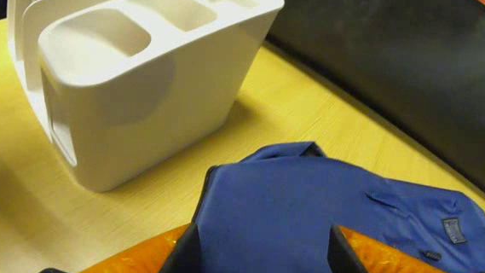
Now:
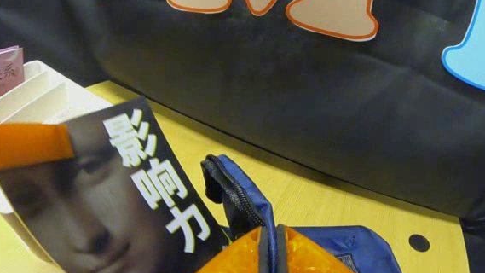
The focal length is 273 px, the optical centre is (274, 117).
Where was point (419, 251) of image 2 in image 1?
hidden
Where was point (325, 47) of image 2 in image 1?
[471, 8]
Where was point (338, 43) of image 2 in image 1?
[481, 9]
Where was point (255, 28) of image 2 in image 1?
out of view
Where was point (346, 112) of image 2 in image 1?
[468, 76]
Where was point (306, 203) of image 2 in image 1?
[401, 161]
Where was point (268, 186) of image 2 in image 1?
[368, 135]
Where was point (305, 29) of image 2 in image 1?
out of view
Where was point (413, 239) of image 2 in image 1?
hidden
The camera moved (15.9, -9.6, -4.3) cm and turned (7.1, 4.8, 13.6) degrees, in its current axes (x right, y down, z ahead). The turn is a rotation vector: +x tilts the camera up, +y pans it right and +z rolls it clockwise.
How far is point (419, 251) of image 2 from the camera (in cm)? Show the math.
In image 1: hidden, so can't triangulate
Depth ~ 44.5 cm
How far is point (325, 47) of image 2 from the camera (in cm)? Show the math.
In image 1: (471, 8)
Lens distortion: too large to triangulate
Depth ~ 42.0 cm
